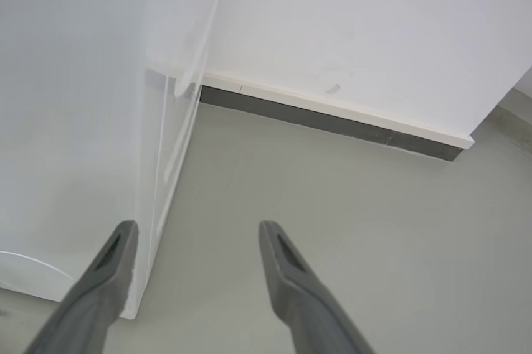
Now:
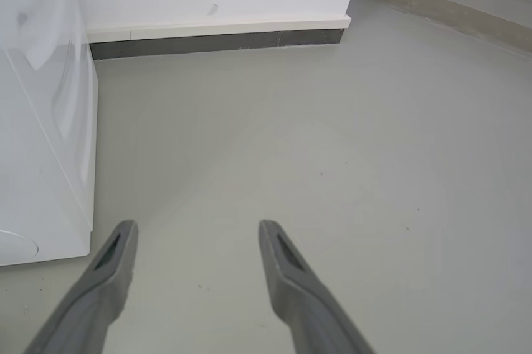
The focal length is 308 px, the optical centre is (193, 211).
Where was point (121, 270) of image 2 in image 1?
on the gripper
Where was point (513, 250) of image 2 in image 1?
out of view
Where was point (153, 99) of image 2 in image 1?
[245, 158]
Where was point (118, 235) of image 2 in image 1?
on the gripper
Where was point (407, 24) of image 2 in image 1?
[526, 164]
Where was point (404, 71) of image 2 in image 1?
[521, 214]
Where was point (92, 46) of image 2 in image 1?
[203, 88]
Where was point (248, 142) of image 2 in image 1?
[340, 241]
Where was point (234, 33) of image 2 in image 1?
[347, 119]
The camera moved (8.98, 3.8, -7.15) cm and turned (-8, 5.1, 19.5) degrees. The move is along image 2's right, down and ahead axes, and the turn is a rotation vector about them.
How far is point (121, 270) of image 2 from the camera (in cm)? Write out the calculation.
In image 1: it moves with the camera, so can't triangulate
Depth ≈ 9.0 cm
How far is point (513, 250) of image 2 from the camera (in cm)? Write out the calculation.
In image 1: out of view, so can't triangulate
Depth ≈ 50.0 cm
